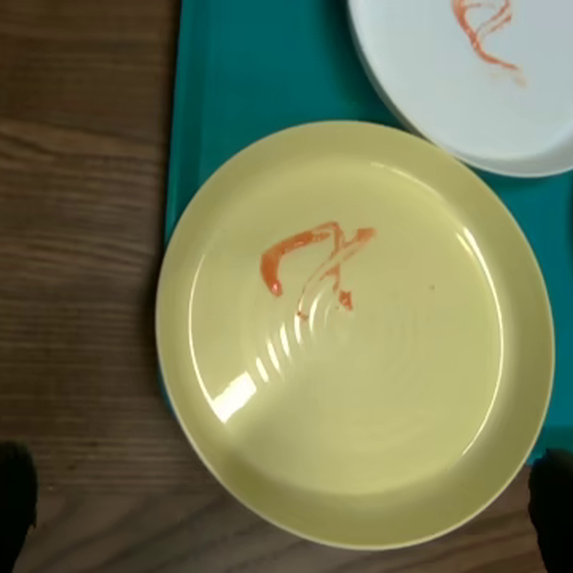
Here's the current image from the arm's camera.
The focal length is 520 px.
Prompt: how far in front of the tool tip is the yellow-green plate located at (354, 319), along the approach
In cm, please. Tell me briefly.
Response: Approximately 13.9 cm.

Prompt: Q: how far are the fingertips from the turquoise tray located at (269, 72)? In cm, please. Tell me briefly.
Response: My estimate: 21.4 cm.

Prompt: Which side would I find the yellow-green plate located at (354, 319) on relative to my fingers, left or right? Tell me briefly.
Response: Pretty sure it's right.

